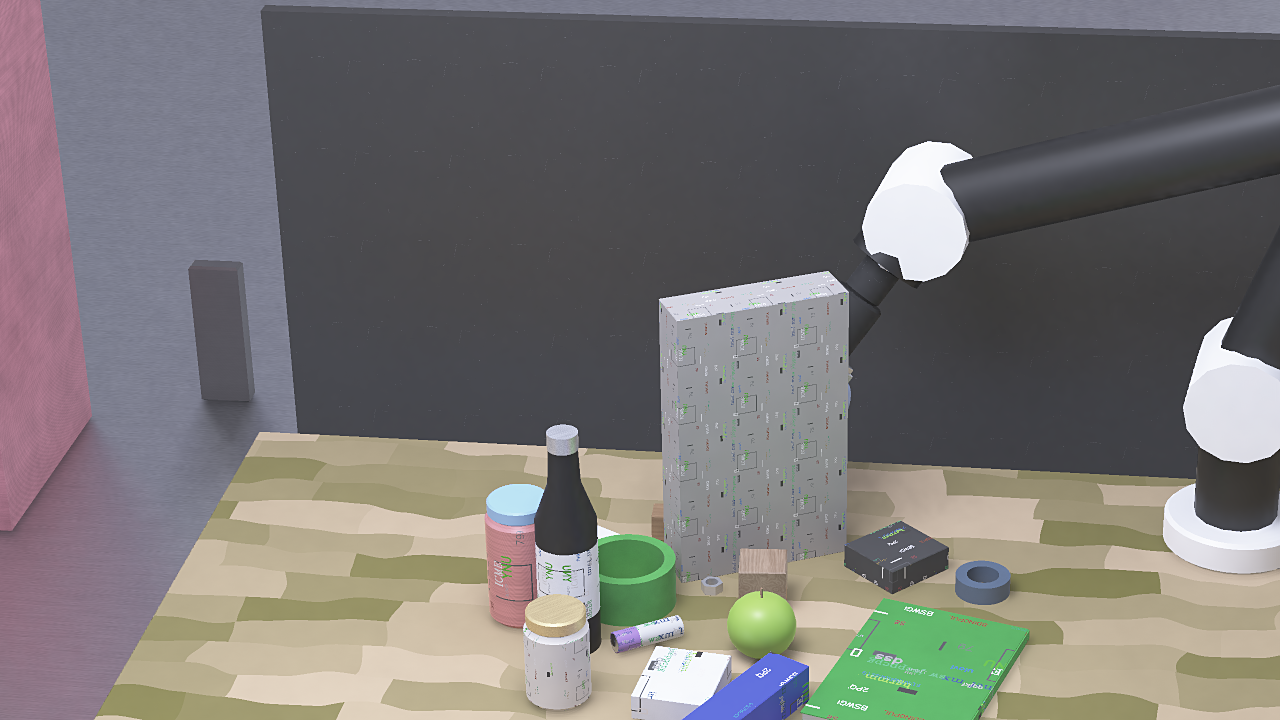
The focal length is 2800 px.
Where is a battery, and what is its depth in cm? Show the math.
Position in the image: (647, 634)
Edge pixels: (611, 643), (682, 624)
Apparent size = √((682 - 611)² + (643 - 624)²) = 73 px
Actual size ≈ 7.4 cm
Depth = focal length · actual size / apparent size = 2800 · 7.4 / 73 = 283.8 cm
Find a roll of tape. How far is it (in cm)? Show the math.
Position in the image: (982, 582)
Edge pixels: (955, 583), (1009, 583)
Apparent size = 1009 - 955 = 54 px
Actual size ≈ 5.3 cm
Depth = focal length · actual size / apparent size = 2800 · 5.3 / 54 = 274.8 cm
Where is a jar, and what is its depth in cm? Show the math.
Position in the image: (557, 652)
Edge pixels: (524, 653), (589, 651)
Apparent size = √((589 - 524)² + (653 - 651)²) = 65 px
Actual size ≈ 6.0 cm
Depth = focal length · actual size / apparent size = 2800 · 6.0 / 65 = 258.5 cm
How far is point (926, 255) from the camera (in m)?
2.853
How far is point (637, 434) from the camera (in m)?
3.263
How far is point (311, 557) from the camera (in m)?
2.876
